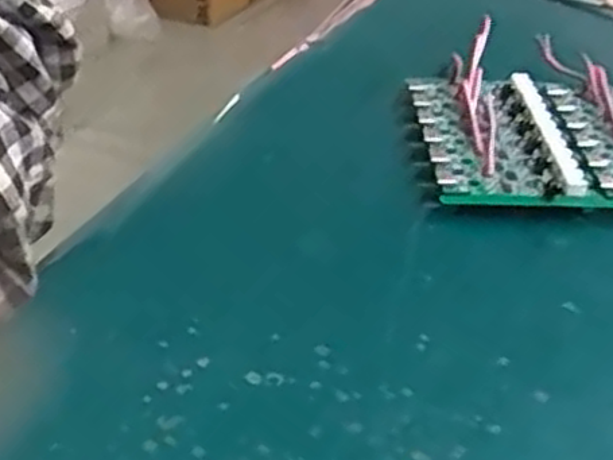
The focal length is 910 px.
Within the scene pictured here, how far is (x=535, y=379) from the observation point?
0.882 feet

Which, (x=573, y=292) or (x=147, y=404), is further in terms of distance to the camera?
(x=573, y=292)

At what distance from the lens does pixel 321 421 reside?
0.825ft

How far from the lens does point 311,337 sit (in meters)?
0.280

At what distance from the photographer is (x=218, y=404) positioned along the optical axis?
255 millimetres

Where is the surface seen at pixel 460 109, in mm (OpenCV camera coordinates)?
(65, -50, 386)

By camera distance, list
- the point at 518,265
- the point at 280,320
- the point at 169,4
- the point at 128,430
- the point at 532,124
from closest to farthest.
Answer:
1. the point at 128,430
2. the point at 280,320
3. the point at 518,265
4. the point at 532,124
5. the point at 169,4

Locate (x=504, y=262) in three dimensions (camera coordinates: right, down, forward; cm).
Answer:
(7.1, 1.2, 32.4)

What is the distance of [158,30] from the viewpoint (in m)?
2.333

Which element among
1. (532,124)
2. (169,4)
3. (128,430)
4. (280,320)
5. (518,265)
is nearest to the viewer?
(128,430)

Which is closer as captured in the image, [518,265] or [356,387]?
[356,387]

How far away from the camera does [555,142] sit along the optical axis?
365 mm

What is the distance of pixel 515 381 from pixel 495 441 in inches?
1.05

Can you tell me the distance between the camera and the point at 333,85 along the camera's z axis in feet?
1.444

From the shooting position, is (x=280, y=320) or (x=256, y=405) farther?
(x=280, y=320)

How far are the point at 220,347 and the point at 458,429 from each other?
0.248 feet

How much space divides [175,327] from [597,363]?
0.429 ft

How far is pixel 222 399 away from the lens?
0.257 meters

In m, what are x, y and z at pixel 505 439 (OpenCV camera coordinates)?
(0.056, 0.058, 0.250)

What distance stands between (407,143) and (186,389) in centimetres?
18.1

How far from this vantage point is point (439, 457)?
0.242 m

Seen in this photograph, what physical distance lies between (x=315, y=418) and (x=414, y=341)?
0.044 metres

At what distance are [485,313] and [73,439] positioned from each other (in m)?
0.134
